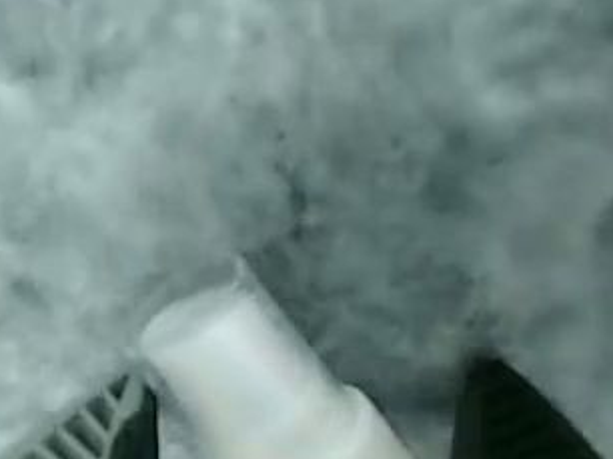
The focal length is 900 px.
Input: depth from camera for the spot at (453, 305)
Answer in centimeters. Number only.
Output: 12.1
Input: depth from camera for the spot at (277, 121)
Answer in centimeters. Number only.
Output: 11.0
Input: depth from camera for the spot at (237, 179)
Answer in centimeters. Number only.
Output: 11.3
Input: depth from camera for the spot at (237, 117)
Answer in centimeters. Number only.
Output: 10.9
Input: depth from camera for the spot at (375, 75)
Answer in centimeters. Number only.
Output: 10.7
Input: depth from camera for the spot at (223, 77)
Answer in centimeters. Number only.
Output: 10.7
